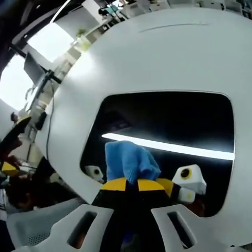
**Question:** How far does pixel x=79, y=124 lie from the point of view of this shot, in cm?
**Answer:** 24.7 centimeters

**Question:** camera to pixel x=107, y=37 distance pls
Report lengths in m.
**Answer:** 0.556 meters

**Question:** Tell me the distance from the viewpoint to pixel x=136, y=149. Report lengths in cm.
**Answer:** 11.6 centimeters

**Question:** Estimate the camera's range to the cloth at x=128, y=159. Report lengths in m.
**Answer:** 0.110 meters

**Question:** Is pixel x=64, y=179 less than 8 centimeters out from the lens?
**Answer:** no

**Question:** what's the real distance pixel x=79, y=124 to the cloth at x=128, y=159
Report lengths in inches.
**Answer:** 7.2 inches

